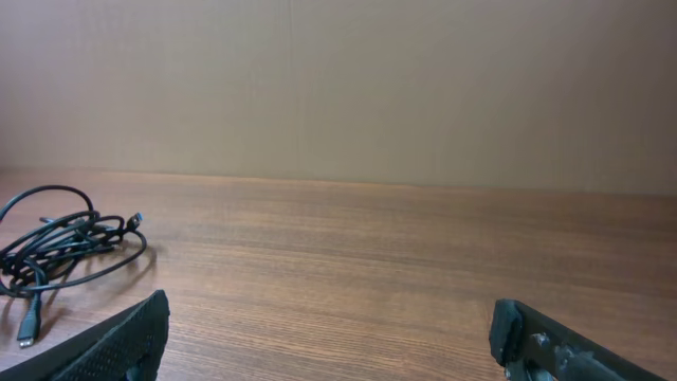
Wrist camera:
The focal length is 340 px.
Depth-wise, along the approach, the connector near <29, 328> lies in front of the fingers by 169 millimeters.
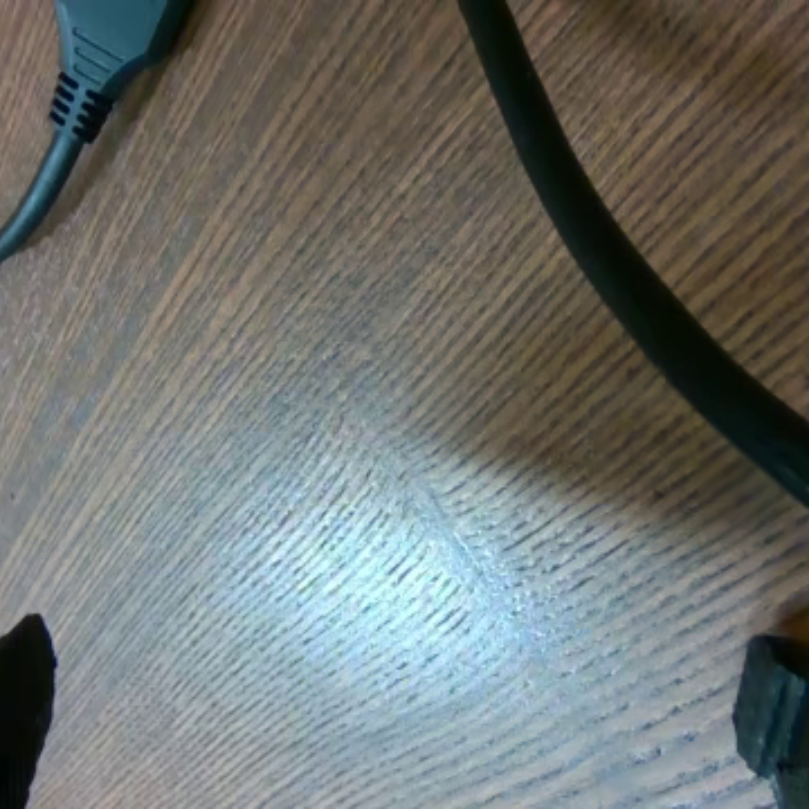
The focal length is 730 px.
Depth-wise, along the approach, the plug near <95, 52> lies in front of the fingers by 74 millimeters.
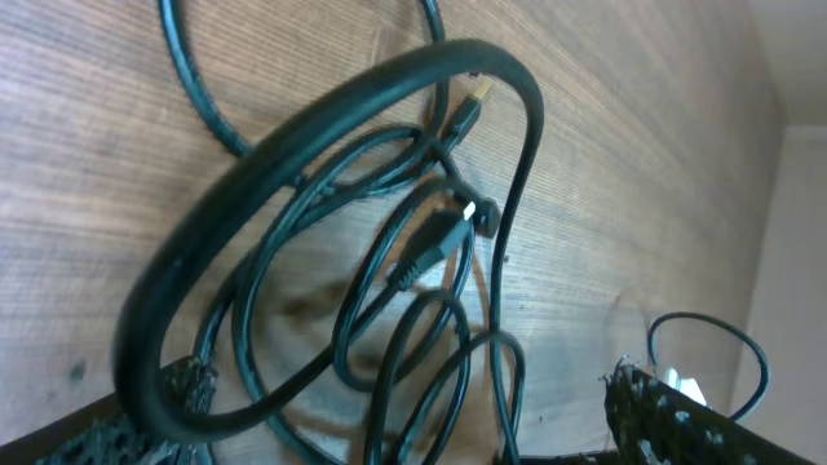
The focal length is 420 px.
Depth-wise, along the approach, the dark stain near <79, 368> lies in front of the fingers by 15 millimeters.
